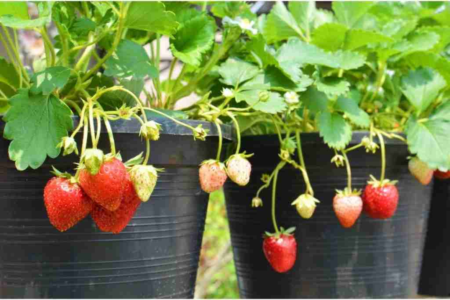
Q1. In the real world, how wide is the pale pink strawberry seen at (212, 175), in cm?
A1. 2.5 cm.

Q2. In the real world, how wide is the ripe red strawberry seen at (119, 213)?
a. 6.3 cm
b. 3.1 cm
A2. b. 3.1 cm

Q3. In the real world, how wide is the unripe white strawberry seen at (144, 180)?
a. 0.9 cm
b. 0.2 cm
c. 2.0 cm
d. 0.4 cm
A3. c. 2.0 cm

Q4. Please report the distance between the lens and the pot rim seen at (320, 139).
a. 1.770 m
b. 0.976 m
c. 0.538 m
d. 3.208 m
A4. b. 0.976 m

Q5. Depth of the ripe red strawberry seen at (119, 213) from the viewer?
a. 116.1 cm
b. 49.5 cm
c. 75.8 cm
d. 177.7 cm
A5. c. 75.8 cm

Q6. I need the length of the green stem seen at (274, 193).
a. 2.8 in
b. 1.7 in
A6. a. 2.8 in

